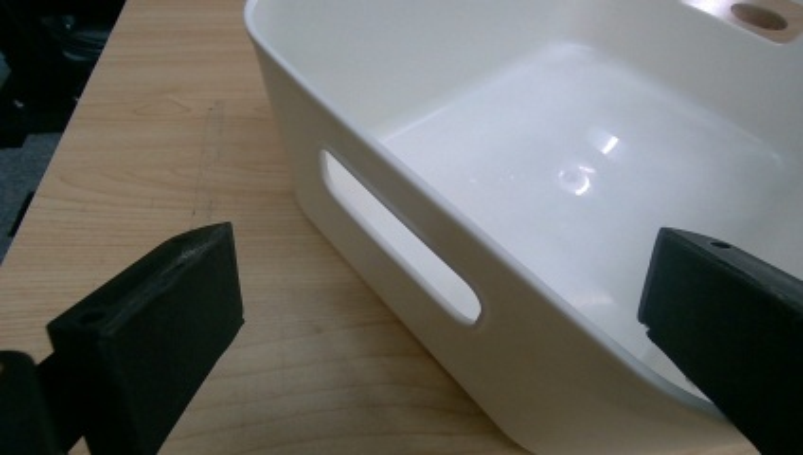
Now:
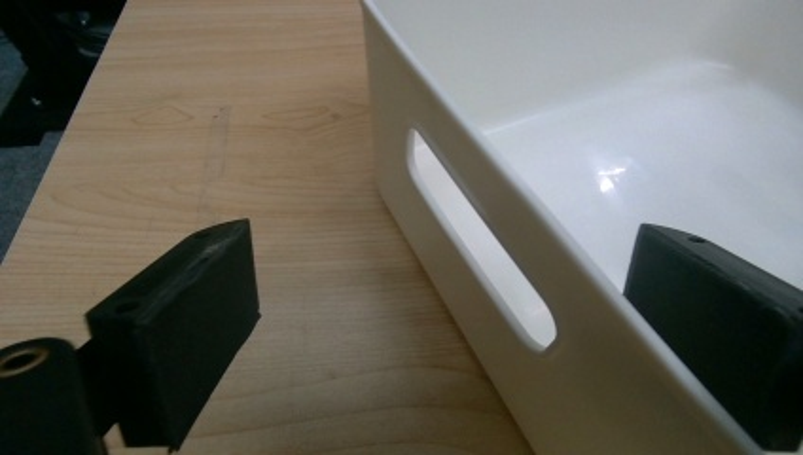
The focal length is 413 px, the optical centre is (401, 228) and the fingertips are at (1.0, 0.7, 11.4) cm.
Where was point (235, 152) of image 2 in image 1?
[230, 140]
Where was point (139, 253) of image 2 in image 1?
[142, 227]
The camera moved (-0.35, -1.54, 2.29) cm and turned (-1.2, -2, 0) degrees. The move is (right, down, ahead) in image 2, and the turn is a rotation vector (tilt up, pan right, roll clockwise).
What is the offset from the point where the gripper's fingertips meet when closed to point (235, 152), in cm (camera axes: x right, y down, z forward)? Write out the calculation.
Same point in image 1: (230, 140)
Lens distortion: small
Without the rotation = (230, 140) rotated by (1.2, 2, 0) degrees = (246, 132)
Disparity in y = 132 - 152 = -20 px
Pixels from centre = 132 - 228 = -96 px
Depth = (focal length * move down - pixels from centre * move ahead) / disparity = (413 * (-1.54) - (-96) * 2.29) / (-20) = (-636.02 - (-219.84)) / (-20) = -416.18 / (-20) = 20.8 cm
Right of the camera = (x - centre x) * depth / focal length = (235 - 401) * 20.8 / 413 = -8.4 cm
Down from the camera = (y - centre y) * depth / focal length = (152 - 228) * 20.8 / 413 = -3.8 cm
From the fingertips = (right, down, depth) - fingertips = (-8.4, -3.8, 20.8) - (1.0, 0.7, 11.4) = (-9.4, -4.5, 9.4) cm
Between the fingers? no
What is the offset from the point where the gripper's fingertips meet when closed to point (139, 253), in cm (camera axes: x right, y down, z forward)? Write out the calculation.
Same point in image 1: (142, 227)
Lens distortion: small
Without the rotation = (142, 227) rotated by (1.2, 2, 0) degrees = (162, 218)
Disparity in y = 218 - 253 = -35 px
Pixels from centre = 218 - 228 = -10 px
Depth = (focal length * move down - pixels from centre * move ahead) / disparity = (413 * (-1.54) - (-10) * 2.29) / (-35) = (-636.02 - (-22.9)) / (-35) = -613.12 / (-35) = 17.5 cm
Right of the camera = (x - centre x) * depth / focal length = (139 - 401) * 17.5 / 413 = -11.1 cm
Down from the camera = (y - centre y) * depth / focal length = (253 - 228) * 17.5 / 413 = 1.1 cm
From the fingertips = (right, down, depth) - fingertips = (-11.1, 1.1, 17.5) - (1.0, 0.7, 11.4) = (-12.1, 0.4, 6.1) cm
Between the fingers? no
